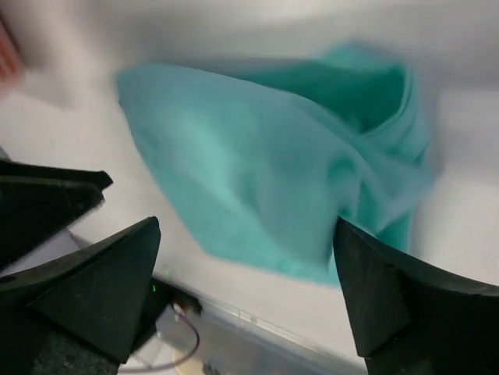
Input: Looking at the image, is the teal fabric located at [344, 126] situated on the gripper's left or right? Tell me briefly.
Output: The teal fabric is positioned to the gripper's right.
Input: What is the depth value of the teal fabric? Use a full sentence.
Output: The distance from the camera to the teal fabric is 16.8 centimeters.
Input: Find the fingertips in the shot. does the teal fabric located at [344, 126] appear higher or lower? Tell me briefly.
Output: The teal fabric located at [344, 126] is higher in the shot.
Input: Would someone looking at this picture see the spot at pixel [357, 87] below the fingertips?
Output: No.
